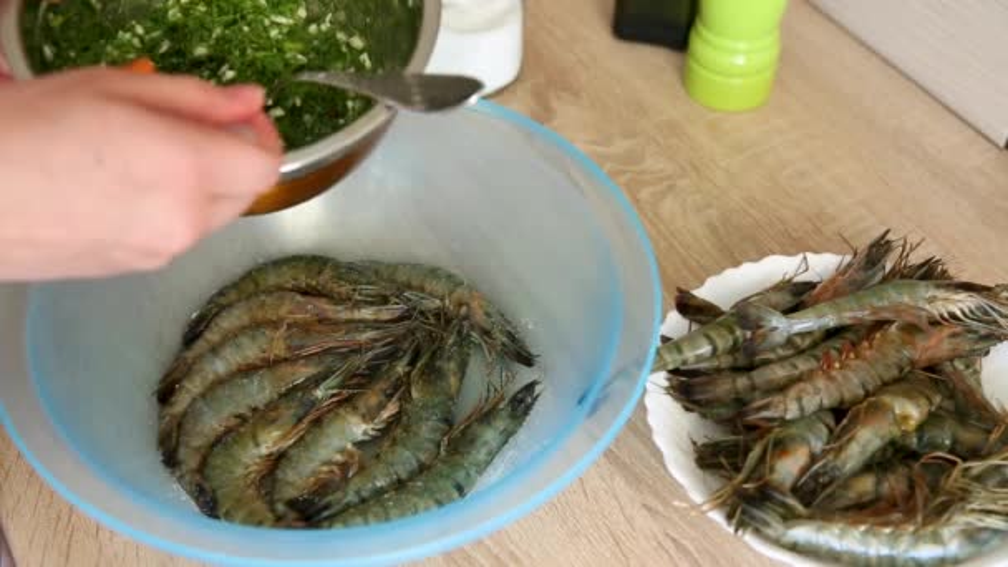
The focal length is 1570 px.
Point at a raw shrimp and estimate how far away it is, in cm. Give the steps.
Position in the image: (867, 370)
Endpoints: (741, 416), (990, 337)
Size in pixels = √((990 - 741)² + (416 - 337)²) = 261 px
Physical size ≈ 12.5 cm
Distance = focal length · physical size / size in pixels = 1570 · 12.5 / 261 = 75.2 cm
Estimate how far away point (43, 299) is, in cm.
74.5
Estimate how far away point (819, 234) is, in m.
0.874
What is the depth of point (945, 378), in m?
0.756
